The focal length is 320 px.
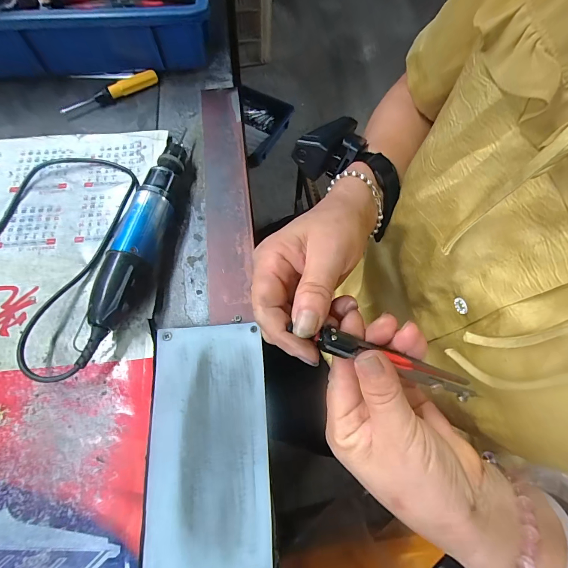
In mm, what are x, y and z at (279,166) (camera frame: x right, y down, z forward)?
(-15, -439, 1180)

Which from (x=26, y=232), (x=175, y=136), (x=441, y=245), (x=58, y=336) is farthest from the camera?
(x=175, y=136)

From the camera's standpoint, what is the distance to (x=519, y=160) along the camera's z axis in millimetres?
177

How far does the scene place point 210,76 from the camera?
1.424 ft

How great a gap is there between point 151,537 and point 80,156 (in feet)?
1.297

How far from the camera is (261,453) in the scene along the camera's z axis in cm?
25.4

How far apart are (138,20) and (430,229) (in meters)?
0.401

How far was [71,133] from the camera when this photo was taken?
0.389 metres

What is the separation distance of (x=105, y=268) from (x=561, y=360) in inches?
12.89

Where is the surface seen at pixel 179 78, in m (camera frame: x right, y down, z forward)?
(-0.141, -0.280, 0.431)

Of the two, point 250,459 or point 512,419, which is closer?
point 512,419

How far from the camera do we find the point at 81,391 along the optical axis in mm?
275

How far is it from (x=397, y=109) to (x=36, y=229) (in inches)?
15.30

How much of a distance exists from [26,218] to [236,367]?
0.286 meters

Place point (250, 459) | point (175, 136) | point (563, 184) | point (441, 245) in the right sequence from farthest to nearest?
point (175, 136) > point (250, 459) > point (441, 245) > point (563, 184)

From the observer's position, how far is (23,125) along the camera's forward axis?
39.6 centimetres

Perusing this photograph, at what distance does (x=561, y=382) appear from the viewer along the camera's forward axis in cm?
16.3

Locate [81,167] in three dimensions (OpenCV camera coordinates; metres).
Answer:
(-0.236, -0.135, 0.368)

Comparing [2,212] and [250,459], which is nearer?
[250,459]

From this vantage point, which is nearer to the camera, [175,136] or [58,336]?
[58,336]

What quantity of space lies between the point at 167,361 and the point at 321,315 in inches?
6.50

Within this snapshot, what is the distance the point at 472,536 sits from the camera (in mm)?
165

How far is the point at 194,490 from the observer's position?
242mm
